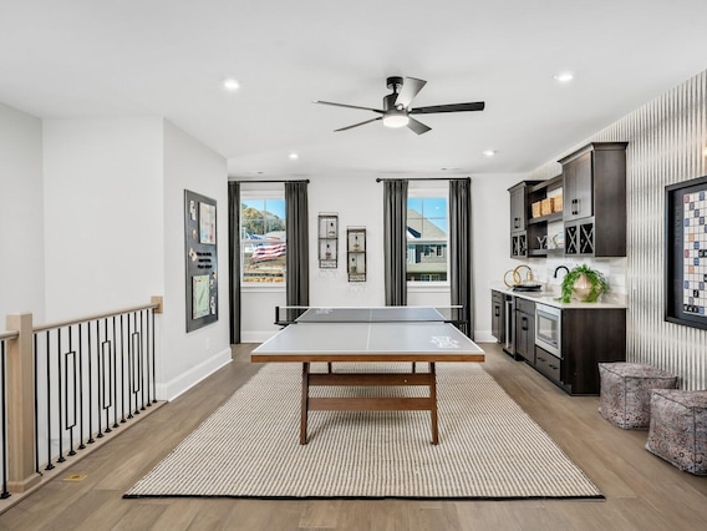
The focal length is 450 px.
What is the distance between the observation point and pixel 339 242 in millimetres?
7177

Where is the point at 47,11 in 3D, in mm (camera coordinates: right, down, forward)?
(-1641, -1362, 2450)

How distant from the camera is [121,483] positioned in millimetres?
2725

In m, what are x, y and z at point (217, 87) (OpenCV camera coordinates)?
(-1.06, -1.39, 3.52)

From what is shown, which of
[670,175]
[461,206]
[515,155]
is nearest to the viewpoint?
[670,175]

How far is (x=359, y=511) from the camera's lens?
7.70 ft

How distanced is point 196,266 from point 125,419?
1.71m

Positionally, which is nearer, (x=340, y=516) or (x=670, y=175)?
(x=340, y=516)

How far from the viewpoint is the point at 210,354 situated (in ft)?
17.6

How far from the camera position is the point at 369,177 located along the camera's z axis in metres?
7.16

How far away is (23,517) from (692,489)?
145 inches

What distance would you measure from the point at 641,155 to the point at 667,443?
251 centimetres

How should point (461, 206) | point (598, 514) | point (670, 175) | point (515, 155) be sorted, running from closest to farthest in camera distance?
point (598, 514) < point (670, 175) < point (515, 155) < point (461, 206)

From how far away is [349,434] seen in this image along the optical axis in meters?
3.35

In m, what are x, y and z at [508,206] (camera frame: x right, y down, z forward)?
(2.49, -0.95, 7.09)

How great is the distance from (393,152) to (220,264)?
8.55 feet

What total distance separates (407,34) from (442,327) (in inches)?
86.1

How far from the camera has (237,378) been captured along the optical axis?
5.07 metres

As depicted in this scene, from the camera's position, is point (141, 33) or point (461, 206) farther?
point (461, 206)

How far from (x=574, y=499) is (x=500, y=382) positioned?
2.41 meters

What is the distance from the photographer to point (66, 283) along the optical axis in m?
4.32

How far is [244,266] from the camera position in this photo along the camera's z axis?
7.39 m

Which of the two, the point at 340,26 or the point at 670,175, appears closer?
the point at 340,26
